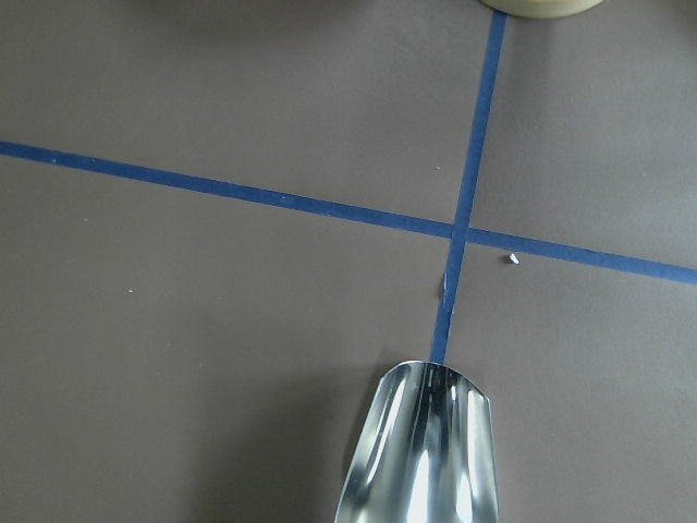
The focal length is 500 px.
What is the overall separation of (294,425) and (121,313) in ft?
0.462

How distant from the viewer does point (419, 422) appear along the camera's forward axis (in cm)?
31.3

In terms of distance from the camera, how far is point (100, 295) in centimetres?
34.6

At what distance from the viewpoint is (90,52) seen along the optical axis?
14.11 inches

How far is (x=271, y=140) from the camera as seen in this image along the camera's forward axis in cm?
35.0

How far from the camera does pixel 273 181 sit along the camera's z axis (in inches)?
13.72

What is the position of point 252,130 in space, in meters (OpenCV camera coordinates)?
(-0.068, -0.090, 0.351)

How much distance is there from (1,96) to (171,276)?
0.181 meters

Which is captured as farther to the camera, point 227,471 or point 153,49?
point 153,49

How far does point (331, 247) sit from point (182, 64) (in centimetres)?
16.8

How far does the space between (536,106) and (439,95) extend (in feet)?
0.219

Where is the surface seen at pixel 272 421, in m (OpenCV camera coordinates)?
(-0.052, 0.108, 0.337)

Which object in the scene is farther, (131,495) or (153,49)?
(153,49)

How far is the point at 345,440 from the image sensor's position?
335 millimetres

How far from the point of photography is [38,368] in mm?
344

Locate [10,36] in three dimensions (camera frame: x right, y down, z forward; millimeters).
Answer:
(-246, -162, 362)

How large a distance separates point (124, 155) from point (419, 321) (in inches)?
9.26

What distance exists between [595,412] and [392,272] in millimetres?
161

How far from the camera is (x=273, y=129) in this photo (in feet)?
1.152

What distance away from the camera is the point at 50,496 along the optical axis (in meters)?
0.337
